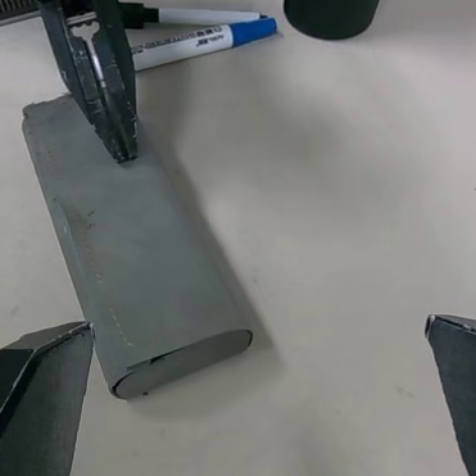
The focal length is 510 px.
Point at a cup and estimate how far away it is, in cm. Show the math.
Location: (336, 1)
Edge pixels: (282, 8), (376, 8)
Size in pixels = 376 − 282 = 94 px
True size ≈ 5.3 cm
Distance from the camera = focal length × true size / size in pixels = 510 × 5.3 / 94 = 28.8 cm
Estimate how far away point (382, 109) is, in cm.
26.7
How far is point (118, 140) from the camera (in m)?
0.22
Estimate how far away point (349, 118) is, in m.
0.26
